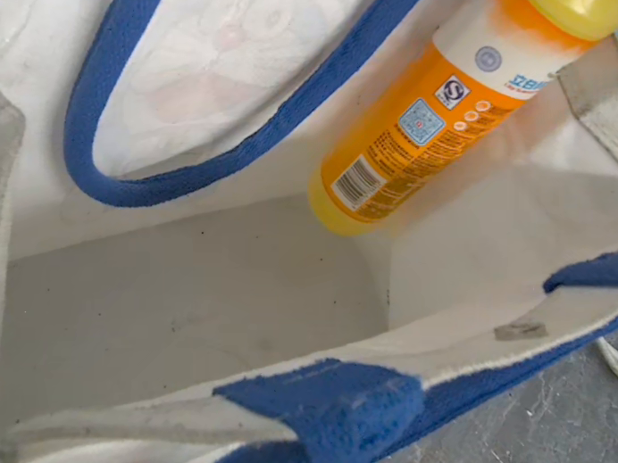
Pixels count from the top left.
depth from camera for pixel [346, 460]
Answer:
13.8 centimetres.
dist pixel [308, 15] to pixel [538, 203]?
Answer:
14.9 centimetres.
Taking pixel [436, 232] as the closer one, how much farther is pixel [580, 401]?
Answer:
13.7 centimetres.
